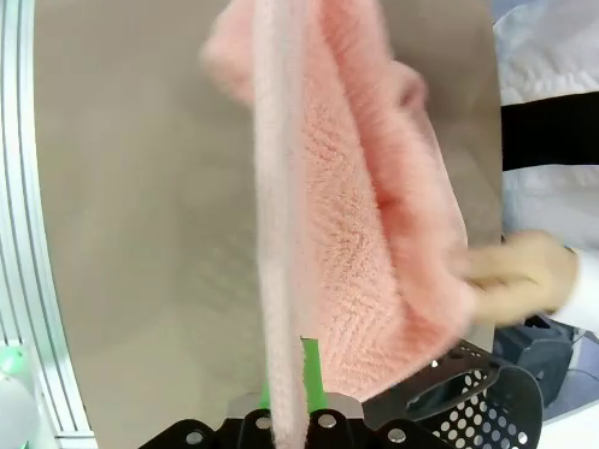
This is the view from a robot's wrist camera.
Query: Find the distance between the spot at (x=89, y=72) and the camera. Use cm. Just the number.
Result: 45.0
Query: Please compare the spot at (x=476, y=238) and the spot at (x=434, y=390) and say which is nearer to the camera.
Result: spot at (x=434, y=390)
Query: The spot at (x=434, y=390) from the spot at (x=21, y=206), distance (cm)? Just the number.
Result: 62.2
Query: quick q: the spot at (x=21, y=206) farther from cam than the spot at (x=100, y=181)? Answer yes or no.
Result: yes
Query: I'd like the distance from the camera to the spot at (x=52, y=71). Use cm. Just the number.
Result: 44.0
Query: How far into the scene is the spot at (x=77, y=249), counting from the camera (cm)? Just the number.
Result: 47.7
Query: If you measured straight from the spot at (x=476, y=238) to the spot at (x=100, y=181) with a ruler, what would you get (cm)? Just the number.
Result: 49.1
